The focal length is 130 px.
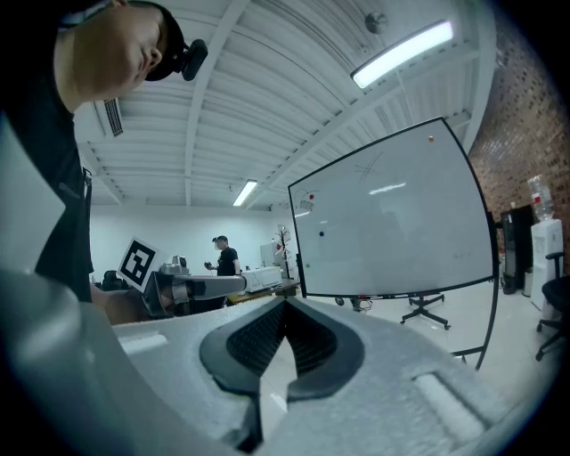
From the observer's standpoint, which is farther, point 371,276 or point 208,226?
point 208,226

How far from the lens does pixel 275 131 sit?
1.784m

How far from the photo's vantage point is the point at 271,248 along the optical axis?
3.645m

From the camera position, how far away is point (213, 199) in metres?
3.506

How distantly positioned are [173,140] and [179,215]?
2.171 m

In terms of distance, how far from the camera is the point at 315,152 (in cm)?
237.1

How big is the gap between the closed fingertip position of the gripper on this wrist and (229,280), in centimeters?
11.7

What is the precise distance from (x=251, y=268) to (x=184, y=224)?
2176mm

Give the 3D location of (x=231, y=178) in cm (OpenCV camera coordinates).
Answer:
(-122.7, -112.3, 280.1)

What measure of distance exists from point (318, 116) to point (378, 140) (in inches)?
56.15

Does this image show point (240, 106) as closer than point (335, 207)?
No

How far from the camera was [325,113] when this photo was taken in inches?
60.33

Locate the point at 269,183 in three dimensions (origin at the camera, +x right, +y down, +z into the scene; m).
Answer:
(-0.387, -1.069, 3.053)

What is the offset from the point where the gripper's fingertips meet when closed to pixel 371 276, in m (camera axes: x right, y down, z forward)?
(0.493, 0.219, 0.560)

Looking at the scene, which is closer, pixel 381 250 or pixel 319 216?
pixel 381 250

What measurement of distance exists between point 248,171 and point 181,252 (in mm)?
2543

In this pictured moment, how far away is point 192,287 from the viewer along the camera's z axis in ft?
0.551

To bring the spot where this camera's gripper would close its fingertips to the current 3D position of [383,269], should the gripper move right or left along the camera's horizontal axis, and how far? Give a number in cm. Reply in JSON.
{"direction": "right", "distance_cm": 53.8}

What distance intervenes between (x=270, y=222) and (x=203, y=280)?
434.7 centimetres

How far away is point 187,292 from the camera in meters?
0.165

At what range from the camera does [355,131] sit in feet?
6.081

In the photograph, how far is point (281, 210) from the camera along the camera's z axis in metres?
4.622

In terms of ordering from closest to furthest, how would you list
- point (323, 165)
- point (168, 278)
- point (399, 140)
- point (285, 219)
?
point (168, 278) → point (399, 140) → point (323, 165) → point (285, 219)

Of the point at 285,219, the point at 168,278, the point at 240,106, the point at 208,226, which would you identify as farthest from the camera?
the point at 285,219

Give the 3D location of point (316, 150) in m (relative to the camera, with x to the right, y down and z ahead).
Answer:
(0.582, -1.476, 2.324)

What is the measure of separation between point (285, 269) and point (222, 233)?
6.530ft

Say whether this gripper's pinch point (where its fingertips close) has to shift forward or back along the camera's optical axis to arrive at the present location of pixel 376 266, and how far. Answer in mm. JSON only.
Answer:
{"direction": "forward", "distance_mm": 548}
